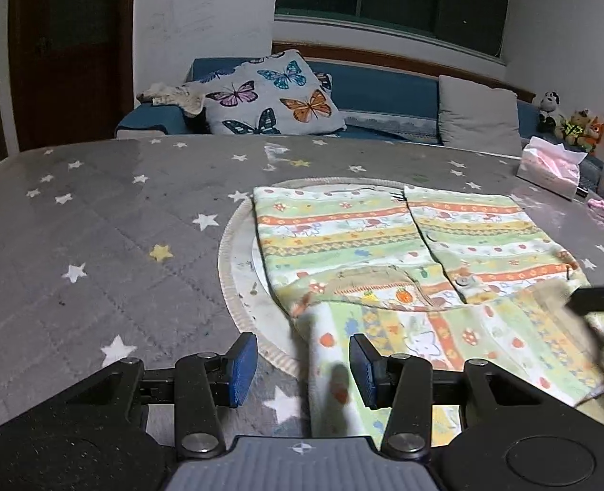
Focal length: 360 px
the striped cartoon-print cotton garment near column 401, row 264 distance from viewpoint: 11.2in
3D dist point column 593, row 171 to the striped cartoon-print cotton garment near column 401, row 264: 82.4in
point column 558, row 165 range from camera: 19.4in
distance from camera to point column 593, row 171: 59.9in
extra depth of point column 546, row 196 over point column 145, row 243: 8.0in
